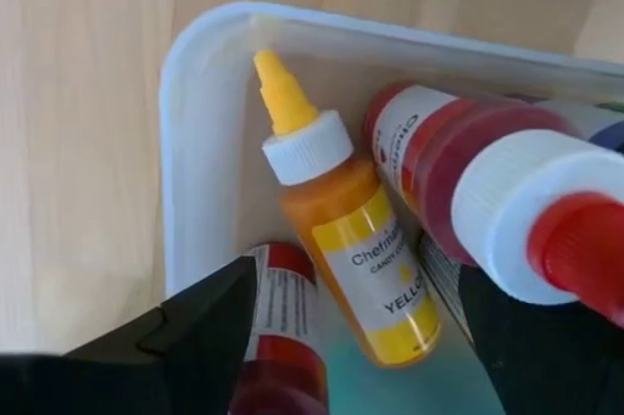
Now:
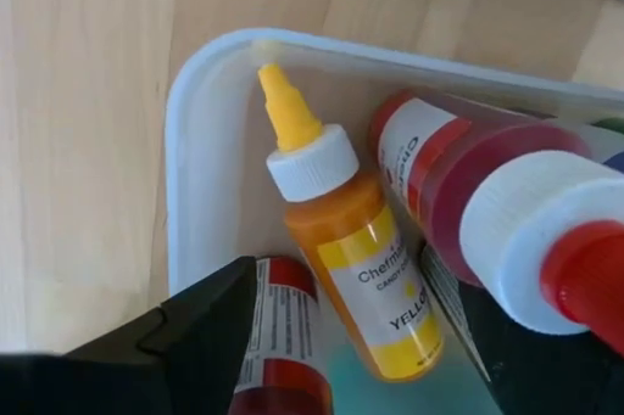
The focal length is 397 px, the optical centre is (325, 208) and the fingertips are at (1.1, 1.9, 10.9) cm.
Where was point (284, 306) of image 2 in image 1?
[281, 287]
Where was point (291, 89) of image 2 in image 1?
[287, 75]
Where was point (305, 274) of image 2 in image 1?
[304, 260]
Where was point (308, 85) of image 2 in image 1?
[304, 73]
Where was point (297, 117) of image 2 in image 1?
[293, 102]
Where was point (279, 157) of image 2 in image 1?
[274, 141]
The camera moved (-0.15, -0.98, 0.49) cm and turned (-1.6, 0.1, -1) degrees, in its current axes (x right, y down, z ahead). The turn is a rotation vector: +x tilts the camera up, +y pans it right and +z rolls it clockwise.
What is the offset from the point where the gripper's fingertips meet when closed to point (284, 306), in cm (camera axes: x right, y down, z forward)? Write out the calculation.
Same point in image 1: (281, 287)
Lens distortion: small
Corrected for the turn = (281, 287) rotated by (1.6, -0.1, 1) degrees = (279, 275)
Shift in y = 275 - 306 = -31 px
Pixels from centre = 275 - 208 = 67 px
Depth = (focal length × move down - pixels from centre × move ahead) / shift = (397 × (-0.98) - 67 × 0.49) / (-31) = (-389.06 - 32.83) / (-31) = -421.89 / (-31) = 13.6 cm
Right of the camera = (x - centre x) × depth / focal length = (284 - 325) × 13.6 / 397 = -1.4 cm
Down from the camera = (y - centre y) × depth / focal length = (306 - 208) × 13.6 / 397 = 3.4 cm
Offset = (right, down, depth) - fingertips = (-1.4, 3.4, 13.6) - (1.1, 1.9, 10.9) = (-2.5, 1.5, 2.7) cm
Between the fingers? no
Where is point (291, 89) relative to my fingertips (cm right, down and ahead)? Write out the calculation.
Same point in image 1: (287, 75)
Lens distortion: small
Corrected for the turn = (287, 75) rotated by (1.6, -0.1, 1) degrees = (288, 62)
Shift in y = 62 - 89 = -27 px
Pixels from centre = 62 - 208 = -146 px
Depth = (focal length × move down - pixels from centre × move ahead) / shift = (397 × (-0.98) - (-146) × 0.49) / (-27) = (-389.06 - (-71.54)) / (-27) = -317.52 / (-27) = 11.8 cm
Right of the camera = (x - centre x) × depth / focal length = (291 - 325) × 11.8 / 397 = -1.0 cm
Down from the camera = (y - centre y) × depth / focal length = (89 - 208) × 11.8 / 397 = -3.5 cm
Offset = (right, down, depth) - fingertips = (-1.0, -3.5, 11.8) - (1.1, 1.9, 10.9) = (-2.1, -5.4, 0.9) cm
Between the fingers? no
